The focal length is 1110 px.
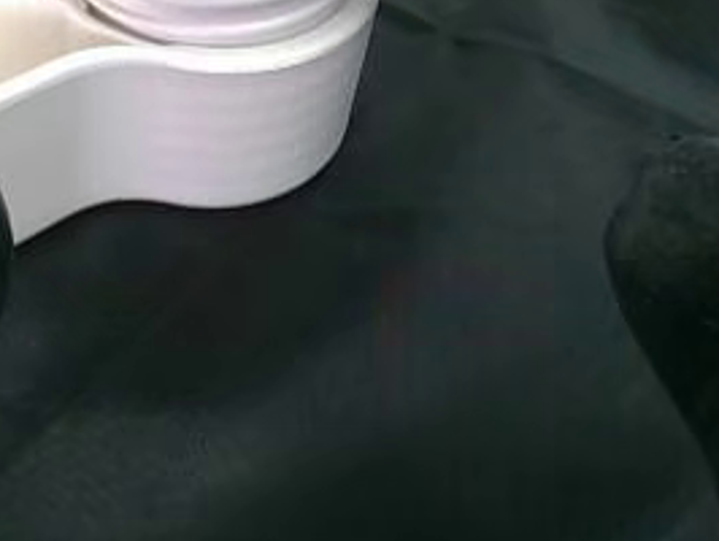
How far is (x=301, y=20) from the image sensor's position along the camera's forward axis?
0.581ft

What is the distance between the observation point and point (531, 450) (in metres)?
0.192

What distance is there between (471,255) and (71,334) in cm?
7.7

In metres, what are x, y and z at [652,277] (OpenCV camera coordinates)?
(0.024, 0.000, 0.096)

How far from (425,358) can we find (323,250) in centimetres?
2.9

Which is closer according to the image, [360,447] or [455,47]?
[360,447]

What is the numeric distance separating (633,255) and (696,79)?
190 mm

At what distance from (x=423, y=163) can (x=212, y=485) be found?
8.6 centimetres

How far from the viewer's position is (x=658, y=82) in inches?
10.64

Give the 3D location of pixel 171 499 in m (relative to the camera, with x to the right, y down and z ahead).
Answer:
(-0.030, 0.036, 0.176)

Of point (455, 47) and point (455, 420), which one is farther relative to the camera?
point (455, 47)

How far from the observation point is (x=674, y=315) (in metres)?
0.093

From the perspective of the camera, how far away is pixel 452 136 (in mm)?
240

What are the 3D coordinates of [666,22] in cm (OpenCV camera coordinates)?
(7.9, -6.4, 28.9)

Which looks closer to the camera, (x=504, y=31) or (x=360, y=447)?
(x=360, y=447)

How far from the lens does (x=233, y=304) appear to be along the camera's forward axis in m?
0.199

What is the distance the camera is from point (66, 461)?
6.98 inches

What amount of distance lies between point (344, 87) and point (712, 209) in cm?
11.8

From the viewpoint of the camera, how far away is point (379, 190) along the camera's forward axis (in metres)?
0.224

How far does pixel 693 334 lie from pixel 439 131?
15.3 cm

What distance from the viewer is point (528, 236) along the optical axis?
0.729 ft
